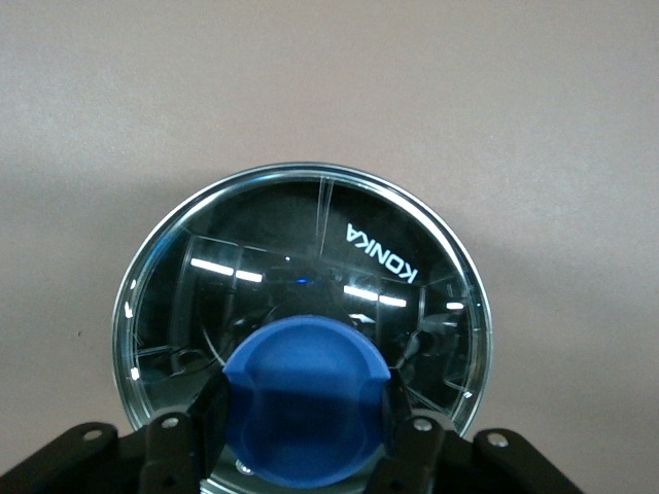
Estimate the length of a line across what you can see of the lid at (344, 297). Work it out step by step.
Real span ≈ 15.8 cm
Endpoints: (119, 293), (485, 300)
Span in pixels = sqrt((485 - 119)^2 + (300 - 293)^2) = 366 px
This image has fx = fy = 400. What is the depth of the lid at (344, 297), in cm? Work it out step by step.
Depth = focal length * real span / span in pixels = 400 * 15.8 / 366 = 17.3 cm
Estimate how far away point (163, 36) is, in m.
0.238
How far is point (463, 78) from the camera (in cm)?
24.8
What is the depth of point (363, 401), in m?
0.137
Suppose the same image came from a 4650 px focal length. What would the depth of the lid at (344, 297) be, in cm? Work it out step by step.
Depth = focal length * real span / span in pixels = 4650 * 15.8 / 366 = 200.7 cm
